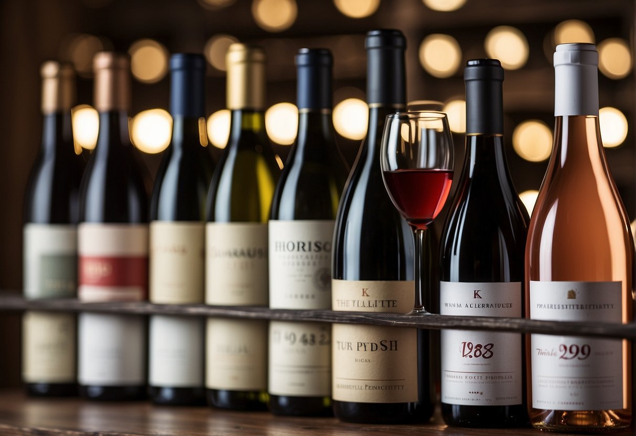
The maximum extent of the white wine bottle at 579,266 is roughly thirty centimetres.
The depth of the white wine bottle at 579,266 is ninety-nine centimetres.
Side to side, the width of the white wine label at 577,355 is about seven centimetres.
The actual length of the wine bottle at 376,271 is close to thirty-two centimetres.
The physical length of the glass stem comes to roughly seven centimetres.
